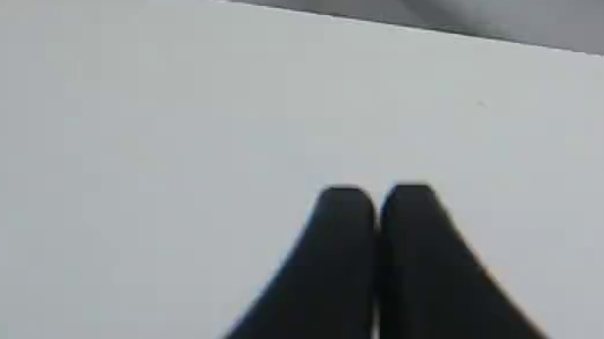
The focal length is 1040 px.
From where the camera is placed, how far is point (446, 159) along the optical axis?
0.570 metres

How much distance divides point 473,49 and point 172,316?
1.079 ft

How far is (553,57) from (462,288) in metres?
0.625

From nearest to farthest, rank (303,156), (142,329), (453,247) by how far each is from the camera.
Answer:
(453,247), (142,329), (303,156)

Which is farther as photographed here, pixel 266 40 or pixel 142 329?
pixel 266 40

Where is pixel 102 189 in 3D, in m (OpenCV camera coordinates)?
(-0.096, 0.009, 0.522)

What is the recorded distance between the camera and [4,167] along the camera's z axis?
0.532 metres

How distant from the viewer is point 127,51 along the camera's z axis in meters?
0.652

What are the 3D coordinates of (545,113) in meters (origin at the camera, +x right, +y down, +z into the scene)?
(0.146, -0.033, 0.623)

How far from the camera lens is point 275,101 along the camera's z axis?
0.609 meters

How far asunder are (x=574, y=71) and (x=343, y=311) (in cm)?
61.8

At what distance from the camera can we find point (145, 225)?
498 millimetres

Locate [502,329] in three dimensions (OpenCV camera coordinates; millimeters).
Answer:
(16, 13, 87)

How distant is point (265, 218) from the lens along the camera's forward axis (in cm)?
51.1

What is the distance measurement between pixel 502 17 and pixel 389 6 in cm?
13.6

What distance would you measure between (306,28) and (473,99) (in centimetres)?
13.6

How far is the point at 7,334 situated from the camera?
0.432 metres

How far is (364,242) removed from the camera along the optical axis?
0.335ft

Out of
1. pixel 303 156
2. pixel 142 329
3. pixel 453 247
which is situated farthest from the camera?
pixel 303 156

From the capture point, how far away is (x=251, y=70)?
2.108 feet

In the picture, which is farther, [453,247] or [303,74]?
[303,74]

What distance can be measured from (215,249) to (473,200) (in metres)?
0.138

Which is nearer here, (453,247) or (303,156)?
(453,247)
